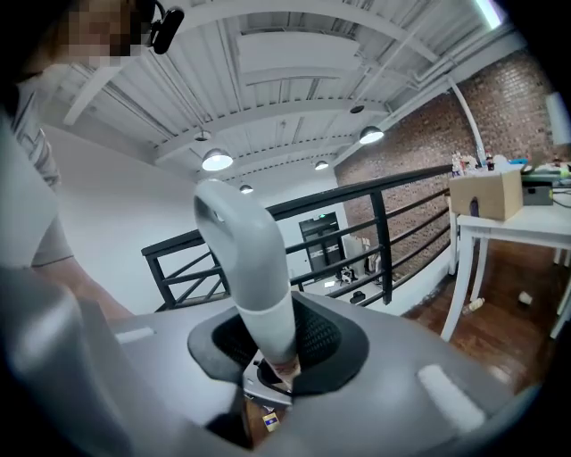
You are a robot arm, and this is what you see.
(1) In terms of depth, which comes first from the camera: the grey grip at pixel [245, 240] or the spot at pixel [259, 149]?
Solution: The grey grip at pixel [245, 240]
(2) How far off is the spot at pixel [282, 106] from whoever took this picture? A rough figure will do.
Solution: 7 ft
(3) i need the depth for the spot at pixel [163, 174]
A rough figure will do.
Solution: 7 ft
(4) Camera-to-spot at pixel [317, 262] range? A rough figure will do.
Solution: 21 ft
(5) What is the distance between the camera and the spot at pixel [386, 203]? A rough figure will do.
Solution: 12 ft
(6) Tell me the distance from the viewpoint to the spot at pixel [300, 178]. A rough figure will do.
Solution: 19 ft
(7) What's the z-distance of the spot at pixel [351, 146] from the camera? A rough figure will do.
Solution: 14 ft
(8) Measure the spot at pixel [282, 106] to the spot at pixel [351, 146], straight line. A rough figure will do.
Solution: 11 ft
